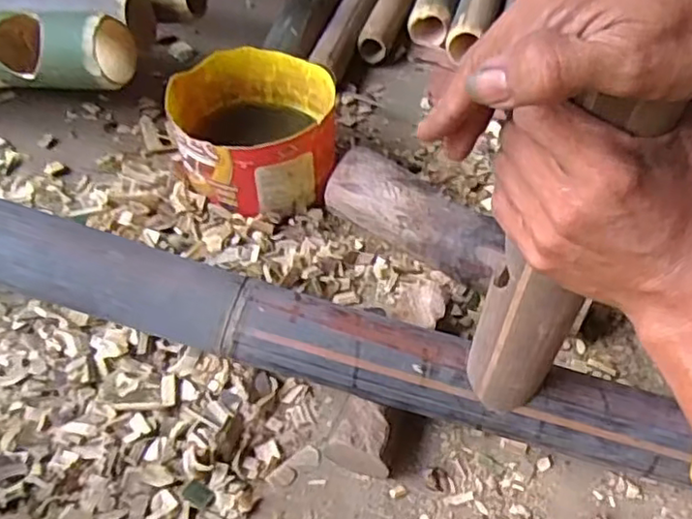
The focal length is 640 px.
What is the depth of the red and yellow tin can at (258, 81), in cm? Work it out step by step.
Endpoints: (167, 131), (336, 131)
Real size ≈ 16.5 cm
Size in pixels = 336 − 167 = 169 px
Distance from the camera = focal length × real size / size in pixels = 640 × 16.5 / 169 = 62.5 cm
